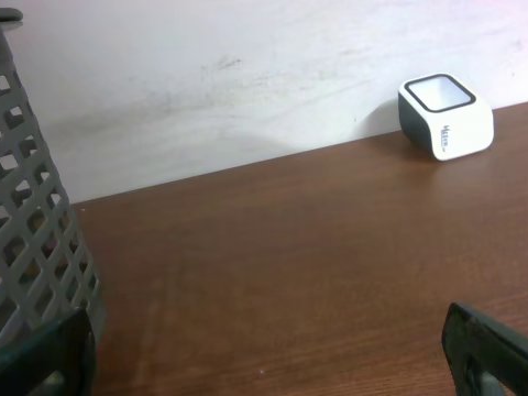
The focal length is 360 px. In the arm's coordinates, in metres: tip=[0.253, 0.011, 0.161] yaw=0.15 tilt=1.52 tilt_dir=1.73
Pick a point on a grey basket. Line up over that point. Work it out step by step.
Grey basket: pixel (9, 271)
Where the gripper would land: below the picture
Error right in the picture ~ -0.160 m
Error up in the picture ~ 0.092 m
Picture right, in the arm's axes = (cos(yaw), sin(yaw)) = (cos(0.15), sin(0.15)) = (0.989, 0.149)
Picture up, in the arm's axes = (-sin(yaw), cos(yaw)) = (-0.149, 0.989)
Move = error right * picture right + error up * picture up = -0.160 * (0.989, 0.149) + 0.092 * (-0.149, 0.989) = (-0.172, 0.067) m
Goal = tip + move = (0.253, 0.011) + (-0.172, 0.067) = (0.081, 0.078) m
Distance to move = sqrt((-0.172)**2 + 0.067**2) = 0.185 m
Lined up to begin with (within 0.02 m)? 0.185 >= 0.02, so no
